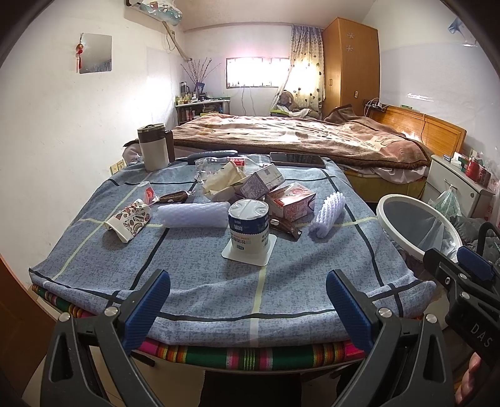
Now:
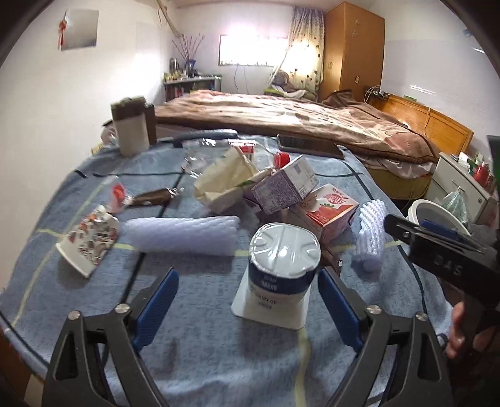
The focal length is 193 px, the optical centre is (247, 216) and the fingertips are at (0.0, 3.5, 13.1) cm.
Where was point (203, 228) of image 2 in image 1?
[206, 208]
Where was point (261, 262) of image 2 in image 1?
[233, 214]
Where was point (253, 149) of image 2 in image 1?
[244, 163]
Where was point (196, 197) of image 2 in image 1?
[204, 194]
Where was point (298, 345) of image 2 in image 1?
[259, 271]
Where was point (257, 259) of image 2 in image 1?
[231, 213]
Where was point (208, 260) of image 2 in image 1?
[209, 229]
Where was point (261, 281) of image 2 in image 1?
[234, 225]
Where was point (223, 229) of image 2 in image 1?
[219, 208]
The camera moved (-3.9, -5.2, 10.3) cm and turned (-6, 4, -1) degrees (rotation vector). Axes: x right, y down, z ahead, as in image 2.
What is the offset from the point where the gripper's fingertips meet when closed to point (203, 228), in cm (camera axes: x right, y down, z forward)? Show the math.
In image 1: (206, 208)
Lens distortion: small
With the camera's turn undone = (206, 208) rotated by (6, -4, 1) degrees = (192, 186)
Shift in y = 186 − 228 = -42 px
Pixels from centre = 186 − 216 = -30 px
Depth = (focal length × move down − pixels from centre × move ahead) ÷ shift = (193 × (-5.2) − (-30) × 10.3) ÷ (-42) = (-1003.6 − (-309)) ÷ (-42) = -694.6 ÷ (-42) = 16.5 cm
Right of the camera = (x − centre x) × depth ÷ focal length = (203 − 247) × 16.5 ÷ 193 = -3.8 cm
Down from the camera = (y − centre y) × depth ÷ focal length = (228 − 216) × 16.5 ÷ 193 = 1.0 cm
From the fingertips = (right, down, depth) − fingertips = (-3.8, 1.0, 16.5) − (0.0, 3.5, 13.1) = (-3.8, -2.5, 3.4) cm
Would the fingertips close on that exact spot? no
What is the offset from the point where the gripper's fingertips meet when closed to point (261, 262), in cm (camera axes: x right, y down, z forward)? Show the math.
In image 1: (233, 214)
Lens distortion: small
With the camera's turn undone = (233, 214) rotated by (6, -4, 1) degrees = (219, 193)
Shift in y = 193 − 262 = -69 px
Pixels from centre = 193 − 216 = -23 px
Depth = (focal length × move down − pixels from centre × move ahead) ÷ shift = (193 × (-5.2) − (-23) × 10.3) ÷ (-69) = (-1003.6 − (-236.9)) ÷ (-69) = -766.7 ÷ (-69) = 11.1 cm
Right of the camera = (x − centre x) × depth ÷ focal length = (261 − 247) × 11.1 ÷ 193 = 0.8 cm
Down from the camera = (y − centre y) × depth ÷ focal length = (262 − 216) × 11.1 ÷ 193 = 2.6 cm
From the fingertips = (right, down, depth) − fingertips = (0.8, 2.6, 11.1) − (0.0, 3.5, 13.1) = (0.8, -0.9, -2.0) cm
Would the fingertips close on that exact spot? maybe
